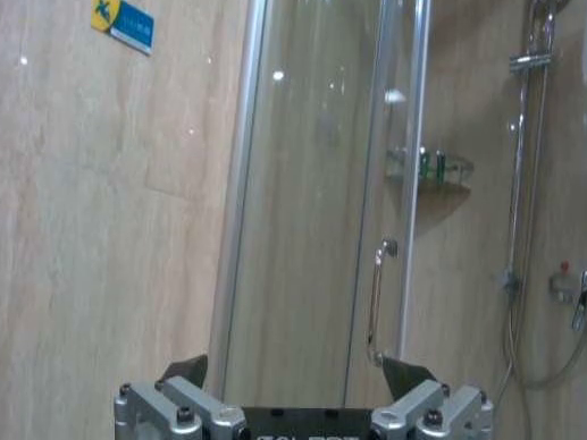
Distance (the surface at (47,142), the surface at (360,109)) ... 55 cm.
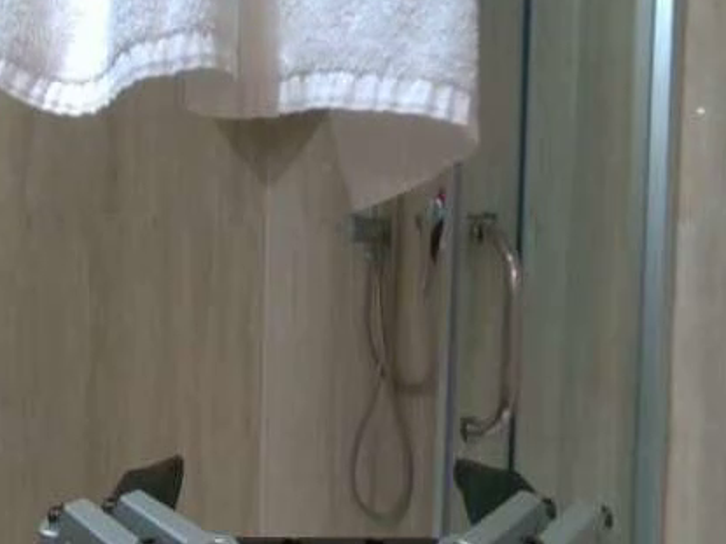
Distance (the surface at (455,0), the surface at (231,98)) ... 15 cm.
